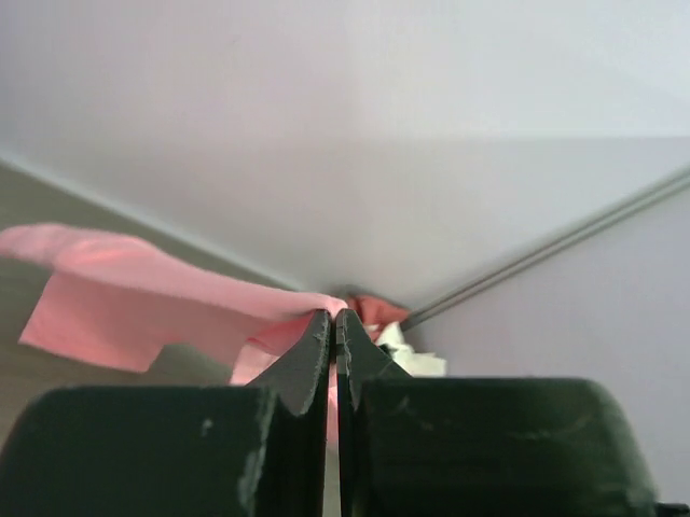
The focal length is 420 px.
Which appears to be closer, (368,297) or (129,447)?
(129,447)

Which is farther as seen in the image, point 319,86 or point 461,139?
point 461,139

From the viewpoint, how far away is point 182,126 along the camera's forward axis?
650 millimetres

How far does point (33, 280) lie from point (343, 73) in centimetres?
53.3

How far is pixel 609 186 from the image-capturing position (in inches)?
34.52

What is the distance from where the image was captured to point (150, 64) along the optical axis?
1.867 feet

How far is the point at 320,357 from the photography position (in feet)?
0.32

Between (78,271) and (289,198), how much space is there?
600mm

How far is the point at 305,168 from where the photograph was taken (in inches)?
29.38

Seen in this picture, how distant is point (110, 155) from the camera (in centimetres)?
67.5

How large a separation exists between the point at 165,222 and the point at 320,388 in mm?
810

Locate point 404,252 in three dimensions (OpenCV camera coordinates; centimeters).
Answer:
(13.5, -1.9, 97.5)

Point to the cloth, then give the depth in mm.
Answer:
[119, 296], 230 mm

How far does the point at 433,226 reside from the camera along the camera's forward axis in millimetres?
912

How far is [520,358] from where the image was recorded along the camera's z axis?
0.96 metres

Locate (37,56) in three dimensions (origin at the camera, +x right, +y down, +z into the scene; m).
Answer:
(-0.402, -0.266, 0.545)

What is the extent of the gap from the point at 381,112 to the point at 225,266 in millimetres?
446
